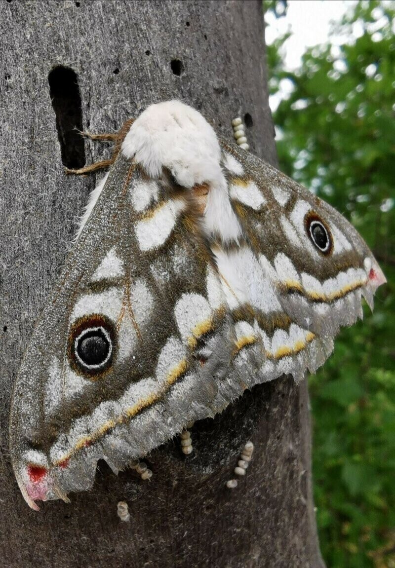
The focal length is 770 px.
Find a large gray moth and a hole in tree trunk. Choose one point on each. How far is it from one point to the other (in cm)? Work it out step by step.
Large gray moth: pixel (177, 303), depth ≈ 13.8 cm
Hole in tree trunk: pixel (67, 115), depth ≈ 15.7 cm
Difference across the image ≈ 4.5 cm
Depth difference = 15.7 − 13.8 = 1.9 cm
Total distance = √(difference across the image² + depth difference²) = √(4.5² + 1.9²) = 4.9 cm
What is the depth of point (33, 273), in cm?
14.3
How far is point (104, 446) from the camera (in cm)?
13.1
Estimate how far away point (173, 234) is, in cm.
14.2
